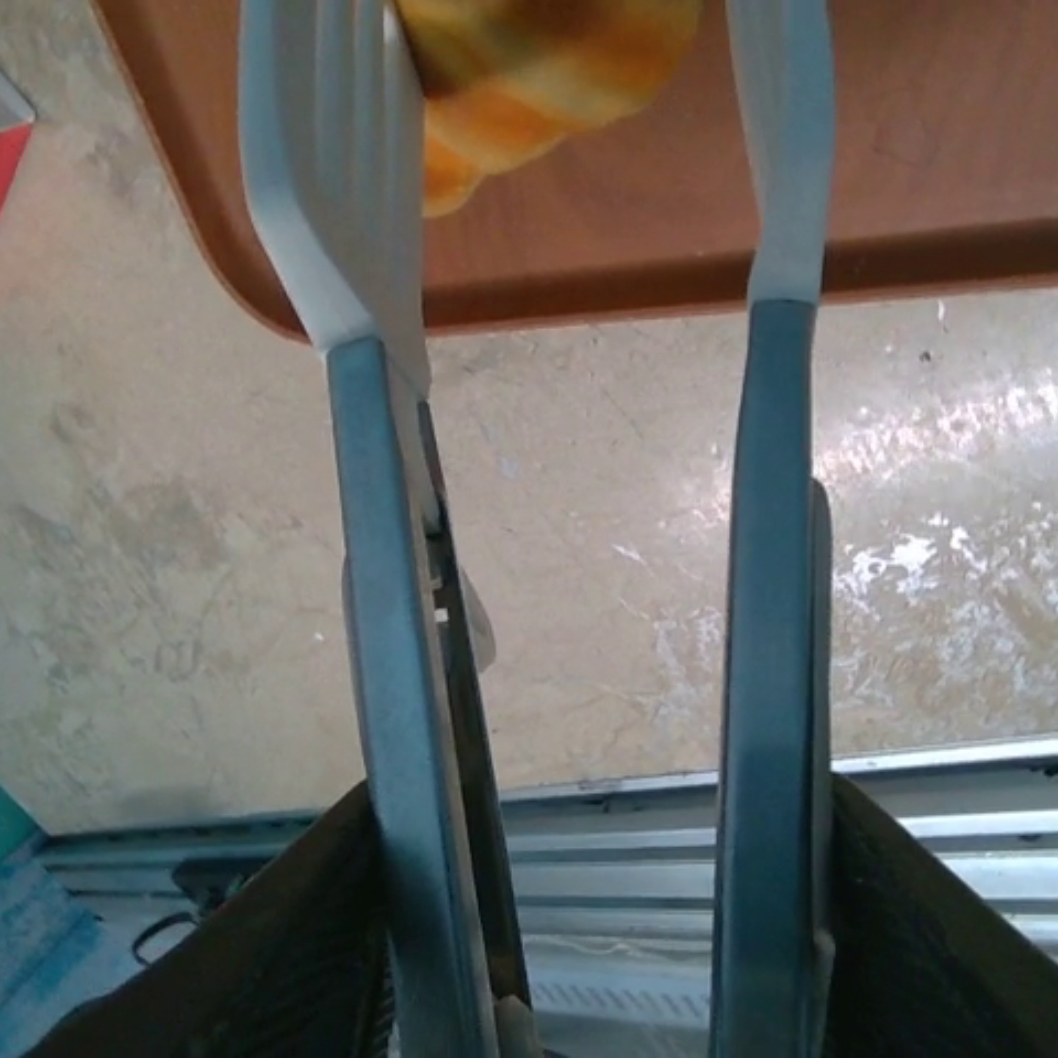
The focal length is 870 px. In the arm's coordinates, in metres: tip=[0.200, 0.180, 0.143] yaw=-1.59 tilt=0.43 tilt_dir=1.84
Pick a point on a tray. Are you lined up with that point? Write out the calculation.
Tray: pixel (1041, 142)
Where the gripper would land: (602, 818)
Offset right in the picture ≈ 0.031 m
Offset up in the picture ≈ 0.048 m
Picture right, in the arm's axes = (cos(yaw), sin(yaw)) = (cos(-1.59), sin(-1.59)) = (-0.019, -1.000)
Picture up, in the arm's axes = (-sin(yaw), cos(yaw)) = (1.000, -0.019)
Move = offset right * picture right + offset up * picture up = 0.031 * (-0.019, -1.000) + 0.048 * (1.000, -0.019) = (0.047, -0.032) m
New position = tip + move = (0.200, 0.180) + (0.047, -0.032) = (0.247, 0.148) m
Distance to move = sqrt(0.047^2 + (-0.032)^2) = 0.057 m
Lined up (within 0.02 m)? 0.057 >= 0.02, so no
